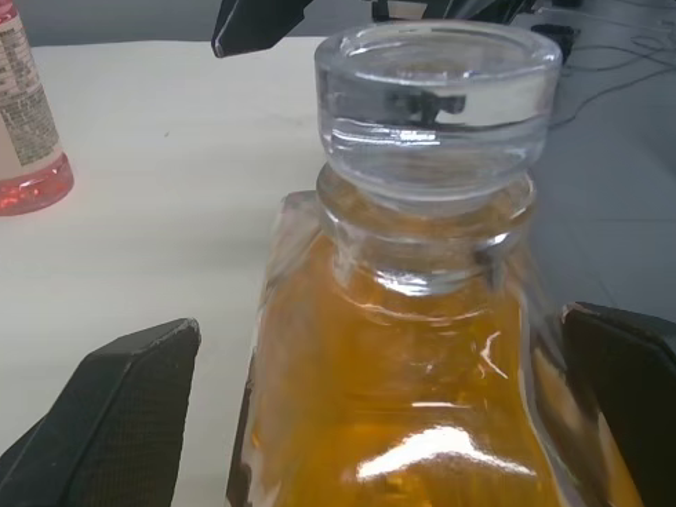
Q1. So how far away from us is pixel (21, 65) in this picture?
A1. 0.302 m

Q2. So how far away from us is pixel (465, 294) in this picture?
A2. 0.094 m

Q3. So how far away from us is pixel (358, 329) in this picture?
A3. 0.092 m

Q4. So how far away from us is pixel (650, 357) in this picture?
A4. 0.074 m

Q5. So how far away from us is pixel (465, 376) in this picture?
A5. 0.089 m

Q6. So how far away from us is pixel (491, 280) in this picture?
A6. 0.096 m

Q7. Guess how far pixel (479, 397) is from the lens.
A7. 0.087 m

